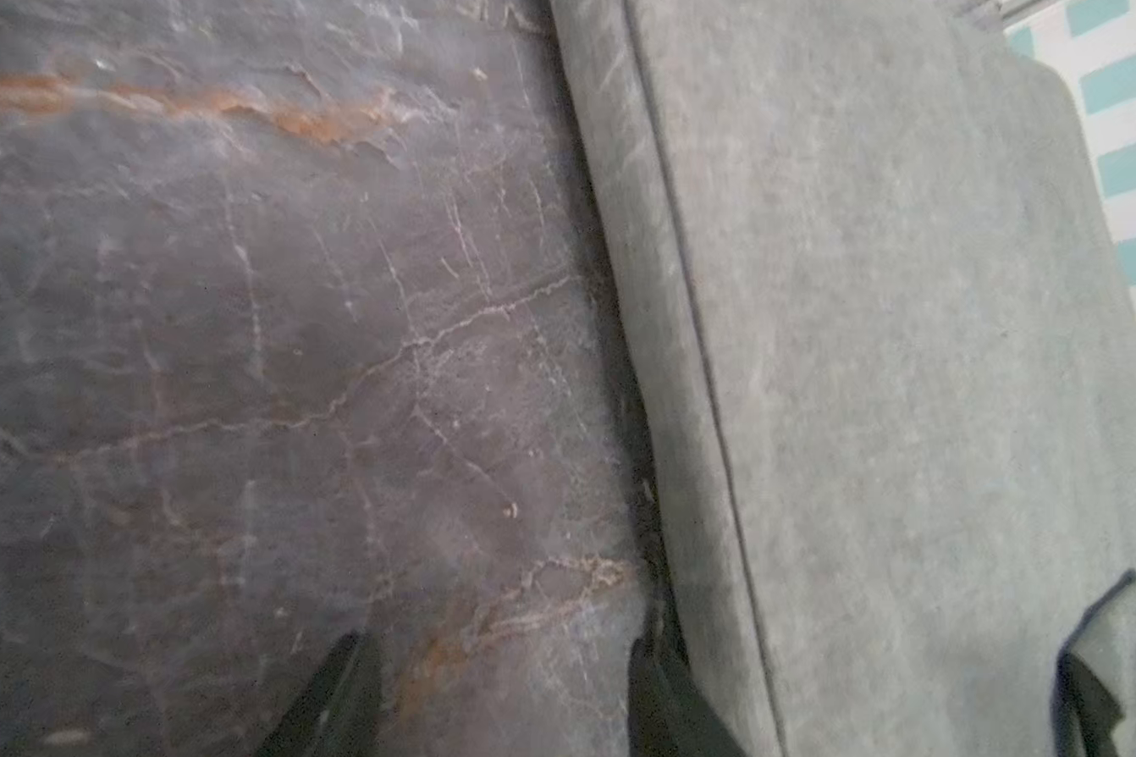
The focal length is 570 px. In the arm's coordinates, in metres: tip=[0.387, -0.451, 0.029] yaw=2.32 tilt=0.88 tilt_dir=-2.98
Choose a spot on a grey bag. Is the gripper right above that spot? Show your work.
Grey bag: pixel (914, 448)
Spot straight below the gripper: (454, 653)
Error right in the image ~ 0.113 m
Error up in the image ~ 0.037 m
Image right, in the arm's axes = (cos(yaw), sin(yaw)) = (cos(2.32), sin(2.32)) = (-0.681, 0.732)
Image up, in the arm's axes = (-sin(yaw), cos(yaw)) = (-0.732, -0.681)
Move = error right * image right + error up * image up = 0.113 * (-0.681, 0.732) + 0.037 * (-0.732, -0.681) = (-0.104, 0.058) m
Goal = tip + move = (0.387, -0.451) + (-0.104, 0.058) = (0.283, -0.393) m
Distance to move = sqrt((-0.104)**2 + 0.058**2) = 0.119 m
Lined up (within 0.02 m)? 0.119 >= 0.02, so no
